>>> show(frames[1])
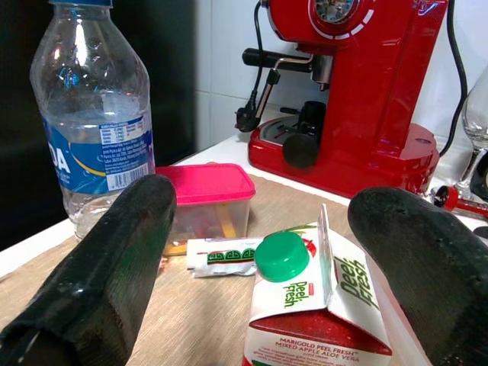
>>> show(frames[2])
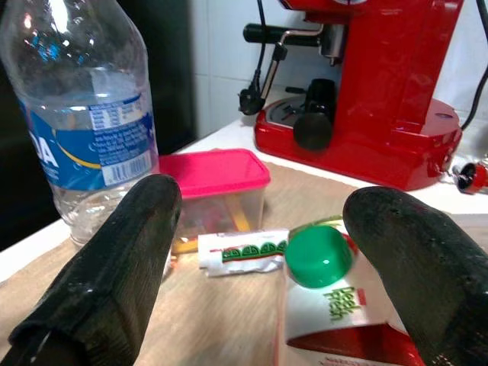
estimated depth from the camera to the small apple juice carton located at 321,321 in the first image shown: 0.14 m
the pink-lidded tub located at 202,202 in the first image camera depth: 0.26 m
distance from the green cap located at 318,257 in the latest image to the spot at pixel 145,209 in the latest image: 0.08 m
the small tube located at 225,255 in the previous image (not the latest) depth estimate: 0.25 m
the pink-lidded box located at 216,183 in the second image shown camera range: 0.23 m
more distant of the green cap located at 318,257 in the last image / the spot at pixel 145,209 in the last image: the green cap located at 318,257 in the last image
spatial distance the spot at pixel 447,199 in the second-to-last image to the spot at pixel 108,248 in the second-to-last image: 0.42 m
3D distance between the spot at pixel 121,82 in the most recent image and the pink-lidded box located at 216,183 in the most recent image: 0.11 m
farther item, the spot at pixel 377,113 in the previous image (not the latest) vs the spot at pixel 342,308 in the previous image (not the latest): the spot at pixel 377,113 in the previous image (not the latest)
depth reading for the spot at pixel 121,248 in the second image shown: 0.06 m
